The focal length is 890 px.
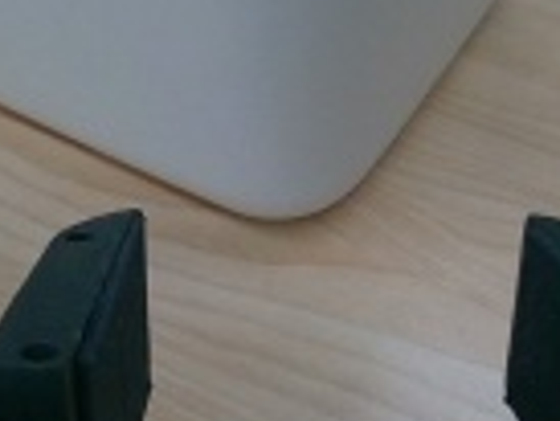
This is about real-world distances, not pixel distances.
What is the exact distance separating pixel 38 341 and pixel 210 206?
0.715 ft

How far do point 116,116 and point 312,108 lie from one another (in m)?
0.07

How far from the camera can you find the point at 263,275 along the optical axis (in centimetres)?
27.6

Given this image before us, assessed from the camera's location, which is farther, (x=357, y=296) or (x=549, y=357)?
(x=357, y=296)

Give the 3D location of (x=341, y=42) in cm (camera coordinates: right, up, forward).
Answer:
(1.5, 4.2, 22.5)

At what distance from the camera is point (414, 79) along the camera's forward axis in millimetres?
281

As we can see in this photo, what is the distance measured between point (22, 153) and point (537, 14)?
19.9 centimetres

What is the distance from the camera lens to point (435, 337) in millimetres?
261

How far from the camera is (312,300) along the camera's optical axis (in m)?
0.27

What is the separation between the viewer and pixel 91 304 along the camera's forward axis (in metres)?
0.08

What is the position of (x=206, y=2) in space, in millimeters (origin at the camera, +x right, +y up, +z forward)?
(-18, 49, 214)

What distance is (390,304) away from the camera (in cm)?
26.8

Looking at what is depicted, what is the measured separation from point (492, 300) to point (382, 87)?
72 millimetres

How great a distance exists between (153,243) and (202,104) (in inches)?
2.33

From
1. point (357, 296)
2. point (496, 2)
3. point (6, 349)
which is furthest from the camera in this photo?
point (496, 2)

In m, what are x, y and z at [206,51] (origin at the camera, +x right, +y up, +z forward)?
(-0.019, 0.040, 0.228)

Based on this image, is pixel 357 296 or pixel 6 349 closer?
pixel 6 349

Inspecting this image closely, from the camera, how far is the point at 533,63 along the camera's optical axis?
1.080 ft

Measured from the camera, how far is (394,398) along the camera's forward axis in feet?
0.82

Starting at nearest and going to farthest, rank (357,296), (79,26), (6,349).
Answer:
(6,349) → (79,26) → (357,296)

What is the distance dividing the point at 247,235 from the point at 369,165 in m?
0.04

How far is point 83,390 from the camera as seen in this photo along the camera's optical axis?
0.245 feet

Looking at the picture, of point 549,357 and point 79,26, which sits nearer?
point 549,357
